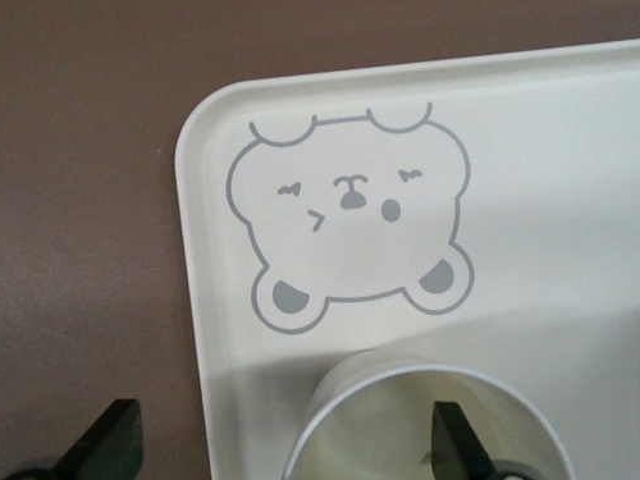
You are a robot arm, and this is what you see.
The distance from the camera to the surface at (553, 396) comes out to 0.21 metres.
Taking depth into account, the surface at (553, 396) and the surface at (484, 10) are 0.17 metres apart.
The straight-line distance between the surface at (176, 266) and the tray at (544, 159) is 0.16 metres.
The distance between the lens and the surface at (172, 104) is 0.21 metres.
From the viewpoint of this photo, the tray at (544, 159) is 0.21 metres away.
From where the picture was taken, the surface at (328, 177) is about 0.21 metres away.
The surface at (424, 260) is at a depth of 0.21 metres.
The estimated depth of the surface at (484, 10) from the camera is 0.22 metres.
